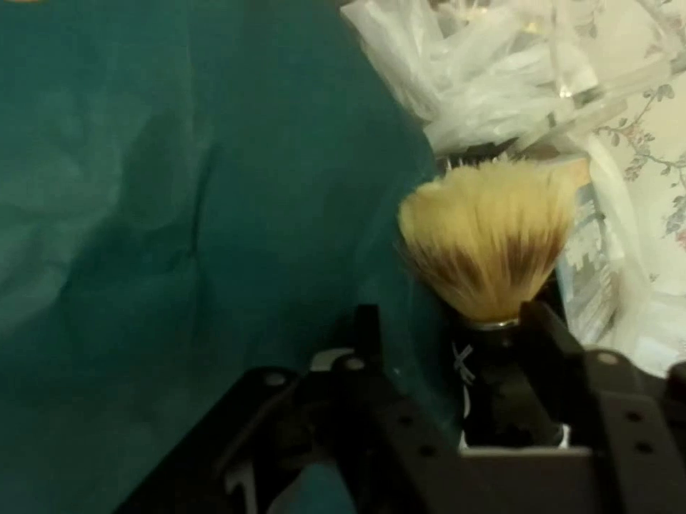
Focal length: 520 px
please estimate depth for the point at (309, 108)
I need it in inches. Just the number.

5.1

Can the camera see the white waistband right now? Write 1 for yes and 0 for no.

0

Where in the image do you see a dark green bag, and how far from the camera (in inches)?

(136, 214), 4.3 inches

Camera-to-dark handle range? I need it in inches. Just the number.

5.5

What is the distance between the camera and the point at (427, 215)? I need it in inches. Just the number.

5.5

